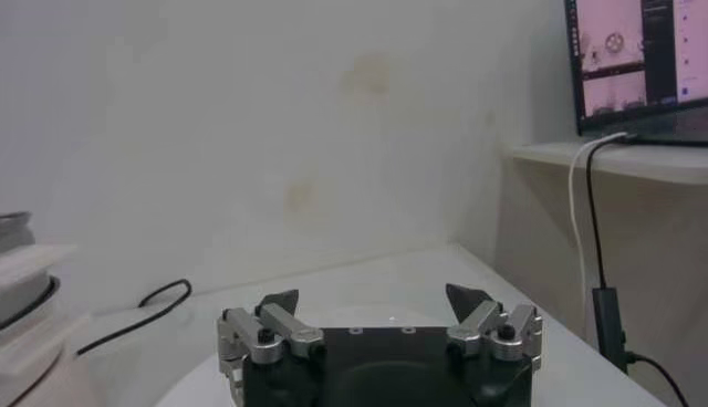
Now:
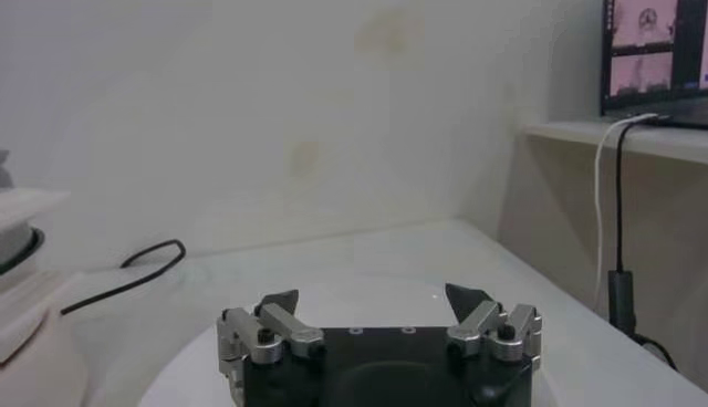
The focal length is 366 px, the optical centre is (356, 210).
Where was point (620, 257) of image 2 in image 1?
[602, 274]
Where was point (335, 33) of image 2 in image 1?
[321, 80]
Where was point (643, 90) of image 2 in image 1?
[619, 108]
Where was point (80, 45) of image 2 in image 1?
[98, 111]
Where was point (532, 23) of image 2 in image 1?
[507, 55]
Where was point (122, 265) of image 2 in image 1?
[138, 305]
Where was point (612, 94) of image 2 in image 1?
[588, 115]
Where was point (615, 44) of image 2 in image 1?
[585, 69]
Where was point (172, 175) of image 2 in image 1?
[180, 218]
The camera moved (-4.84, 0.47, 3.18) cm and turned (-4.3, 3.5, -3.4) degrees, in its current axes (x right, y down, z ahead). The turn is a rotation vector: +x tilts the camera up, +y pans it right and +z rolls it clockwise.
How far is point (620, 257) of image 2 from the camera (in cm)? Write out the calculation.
Same point in image 1: (602, 274)
Lens distortion: small
Corrected for the turn = (602, 274) rotated by (4.3, -3.5, 3.4) degrees = (565, 257)
Disparity in x = 565 - 620 = -55 px
Pixels from centre = 565 - 356 = 209 px
Depth = (focal length · move right - pixels from centre · move ahead) / disparity = (366 · (-4.84) - 209 · 3.18) / (-55) = (-1771.44 - 664.62) / (-55) = -2436.06 / (-55) = 44.3 cm
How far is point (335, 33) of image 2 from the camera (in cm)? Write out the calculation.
Same point in image 1: (321, 80)
Lens distortion: small
Corrected for the turn = (321, 80) rotated by (4.3, -3.5, 3.4) degrees = (306, 44)
Disparity in x = 306 - 335 = -29 px
Pixels from centre = 306 - 356 = -50 px
Depth = (focal length · move right - pixels from centre · move ahead) / disparity = (366 · (-4.84) - (-50) · 3.18) / (-29) = (-1771.44 - (-159)) / (-29) = -1612.44 / (-29) = 55.6 cm
